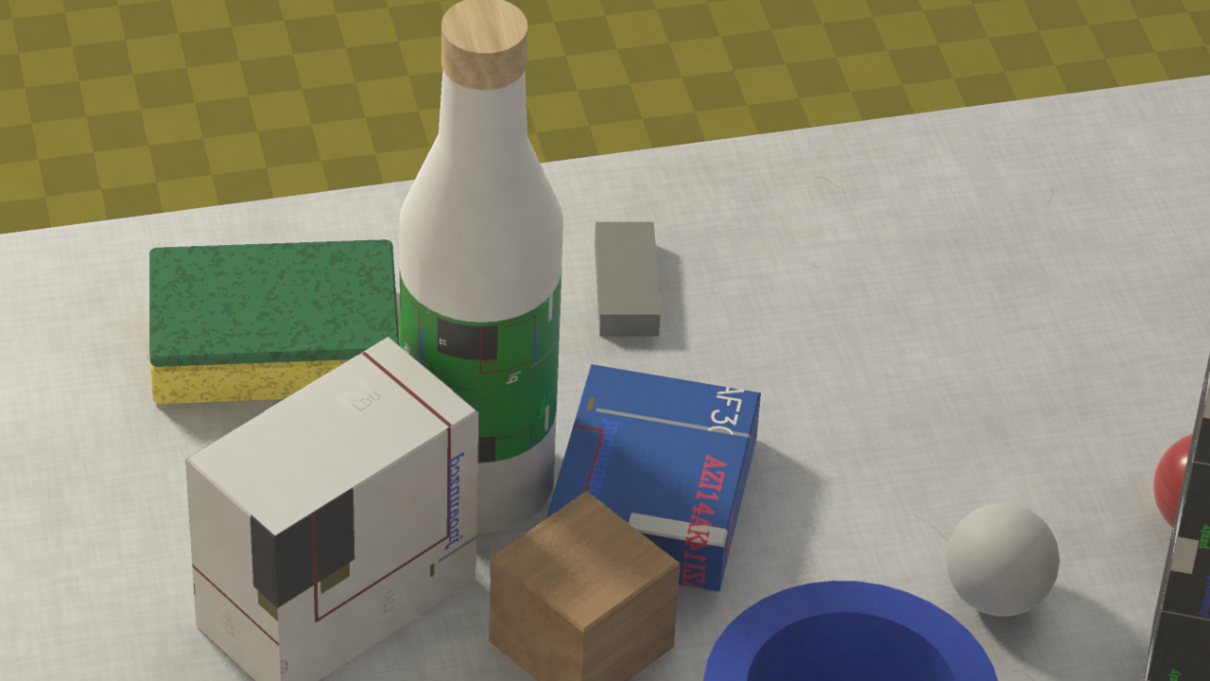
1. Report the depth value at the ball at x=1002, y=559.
~1.40 m.
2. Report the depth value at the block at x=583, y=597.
~1.36 m.
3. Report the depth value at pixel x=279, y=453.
~1.35 m.
